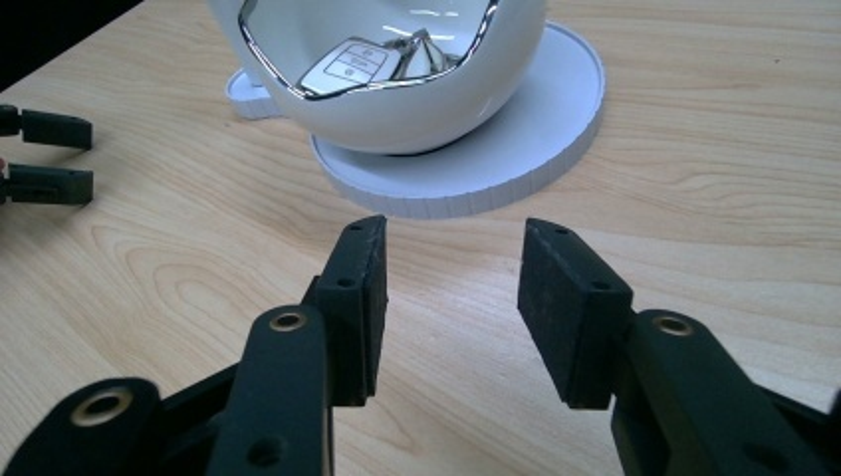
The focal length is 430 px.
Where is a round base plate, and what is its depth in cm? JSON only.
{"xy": [536, 139], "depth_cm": 20.8}
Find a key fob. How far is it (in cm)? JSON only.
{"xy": [346, 64], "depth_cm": 22.5}
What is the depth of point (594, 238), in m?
0.184
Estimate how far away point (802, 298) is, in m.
0.151
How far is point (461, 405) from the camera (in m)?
0.155
